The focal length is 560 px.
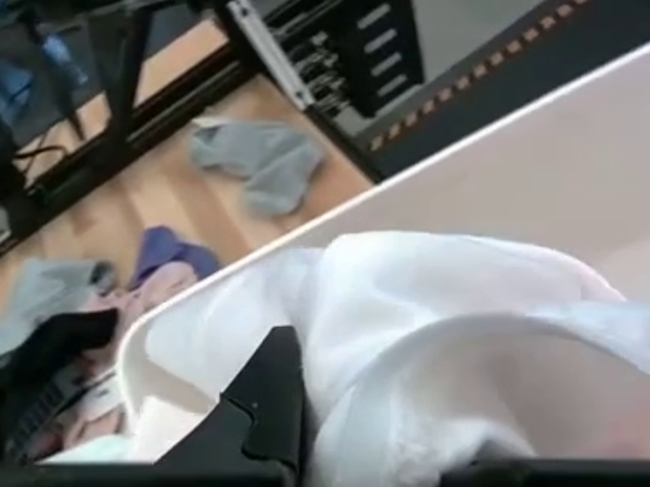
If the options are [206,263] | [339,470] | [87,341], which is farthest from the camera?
[206,263]

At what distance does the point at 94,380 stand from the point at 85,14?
29.7 cm

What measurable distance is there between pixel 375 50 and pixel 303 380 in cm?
78.1

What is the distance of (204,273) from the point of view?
1.847ft

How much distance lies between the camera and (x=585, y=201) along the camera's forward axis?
34.3cm

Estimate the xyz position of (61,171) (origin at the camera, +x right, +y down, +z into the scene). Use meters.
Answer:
(-0.356, -0.097, 0.719)

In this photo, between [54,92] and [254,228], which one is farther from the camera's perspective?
[254,228]

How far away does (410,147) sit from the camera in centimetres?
164.2

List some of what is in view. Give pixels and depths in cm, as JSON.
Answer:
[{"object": "white garment", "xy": [377, 382], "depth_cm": 7.9}]

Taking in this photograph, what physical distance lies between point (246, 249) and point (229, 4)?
0.969 ft

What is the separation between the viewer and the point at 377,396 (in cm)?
7.6

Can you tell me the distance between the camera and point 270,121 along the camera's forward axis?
681mm

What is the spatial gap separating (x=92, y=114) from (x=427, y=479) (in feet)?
2.803

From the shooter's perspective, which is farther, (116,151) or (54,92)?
(116,151)

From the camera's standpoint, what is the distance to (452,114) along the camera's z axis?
1.666 metres

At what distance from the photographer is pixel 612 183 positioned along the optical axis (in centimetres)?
34.0

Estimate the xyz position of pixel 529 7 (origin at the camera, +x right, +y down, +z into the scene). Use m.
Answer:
(0.619, -0.724, 1.821)

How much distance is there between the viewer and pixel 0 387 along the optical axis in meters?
0.478
